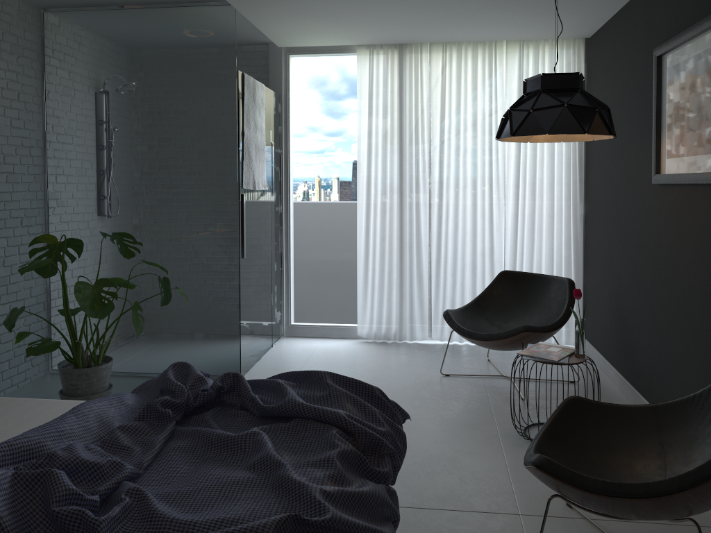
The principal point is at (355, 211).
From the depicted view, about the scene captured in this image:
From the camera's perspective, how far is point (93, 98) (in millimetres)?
4236

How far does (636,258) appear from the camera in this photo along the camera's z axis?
145 inches

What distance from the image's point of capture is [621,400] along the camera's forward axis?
12.4 ft

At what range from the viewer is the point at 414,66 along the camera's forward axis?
504cm

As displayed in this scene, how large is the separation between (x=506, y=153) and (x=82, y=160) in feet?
10.5

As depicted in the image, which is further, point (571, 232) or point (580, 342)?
point (571, 232)

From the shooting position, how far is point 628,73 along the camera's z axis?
385cm

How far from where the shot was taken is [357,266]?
205 inches

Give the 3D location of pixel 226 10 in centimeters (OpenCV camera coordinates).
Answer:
(-86, -135, 409)

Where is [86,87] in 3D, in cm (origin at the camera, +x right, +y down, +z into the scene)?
(-186, -86, 424)

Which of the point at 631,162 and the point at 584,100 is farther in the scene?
the point at 631,162

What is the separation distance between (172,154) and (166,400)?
2.42 m

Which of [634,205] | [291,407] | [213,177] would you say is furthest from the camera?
[213,177]

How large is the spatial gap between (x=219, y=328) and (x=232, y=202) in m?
0.87

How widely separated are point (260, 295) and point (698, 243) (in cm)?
299

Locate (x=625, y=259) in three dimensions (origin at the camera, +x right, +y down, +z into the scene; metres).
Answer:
(1.71, 0.30, 3.90)

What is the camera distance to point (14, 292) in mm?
3997

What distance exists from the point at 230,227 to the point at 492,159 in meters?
2.22

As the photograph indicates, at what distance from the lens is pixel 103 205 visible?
4260mm

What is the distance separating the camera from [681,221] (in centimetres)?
302

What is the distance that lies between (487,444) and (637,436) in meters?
0.94

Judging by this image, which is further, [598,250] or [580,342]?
[598,250]

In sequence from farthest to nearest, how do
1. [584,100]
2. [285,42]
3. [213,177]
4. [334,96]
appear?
1. [334,96]
2. [285,42]
3. [213,177]
4. [584,100]
